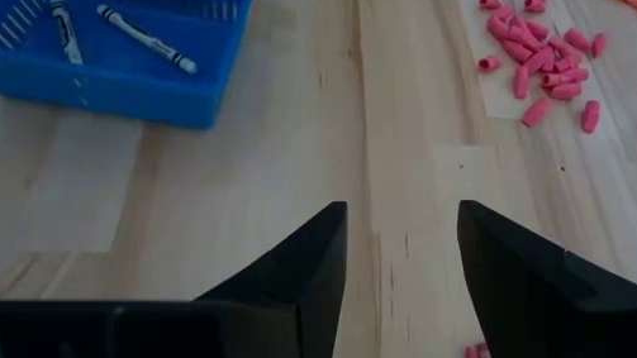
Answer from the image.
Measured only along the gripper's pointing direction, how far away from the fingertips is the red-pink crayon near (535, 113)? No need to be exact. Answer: Roughly 203 millimetres.
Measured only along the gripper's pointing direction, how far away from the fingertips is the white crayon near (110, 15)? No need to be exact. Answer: Roughly 190 millimetres.
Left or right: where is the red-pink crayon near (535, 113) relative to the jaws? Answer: Right.
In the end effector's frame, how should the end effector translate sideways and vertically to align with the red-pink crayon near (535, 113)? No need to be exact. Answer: 116 millimetres right, 30 millimetres down.
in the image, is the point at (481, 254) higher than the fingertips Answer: No.
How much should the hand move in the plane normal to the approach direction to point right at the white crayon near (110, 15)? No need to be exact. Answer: 182 millimetres left, 42 millimetres up.
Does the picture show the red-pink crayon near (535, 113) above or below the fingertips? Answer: Above.
